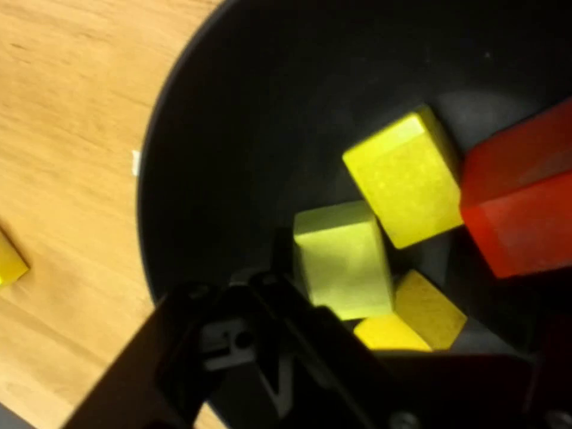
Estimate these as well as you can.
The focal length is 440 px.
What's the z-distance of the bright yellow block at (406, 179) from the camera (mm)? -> 138
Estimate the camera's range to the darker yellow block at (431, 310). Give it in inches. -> 6.4
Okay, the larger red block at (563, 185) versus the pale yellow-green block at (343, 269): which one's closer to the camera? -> larger red block
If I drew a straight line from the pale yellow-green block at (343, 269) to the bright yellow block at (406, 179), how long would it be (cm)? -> 3.8
